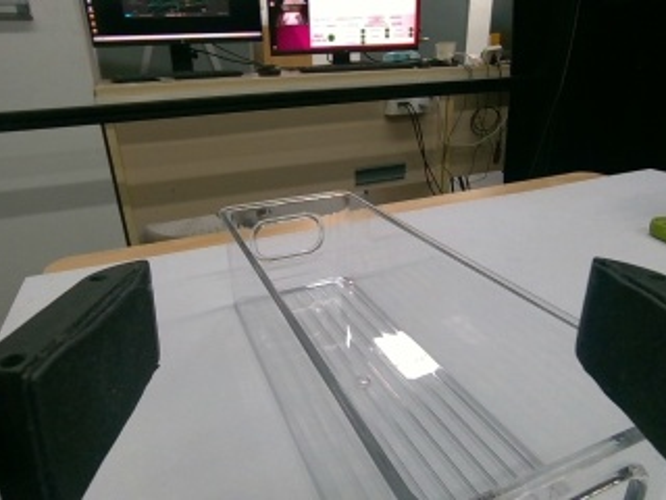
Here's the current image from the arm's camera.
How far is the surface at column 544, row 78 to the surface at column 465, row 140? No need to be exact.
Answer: 0.4 meters
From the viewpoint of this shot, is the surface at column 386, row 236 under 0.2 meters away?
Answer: no
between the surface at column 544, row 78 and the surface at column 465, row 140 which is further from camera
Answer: the surface at column 465, row 140
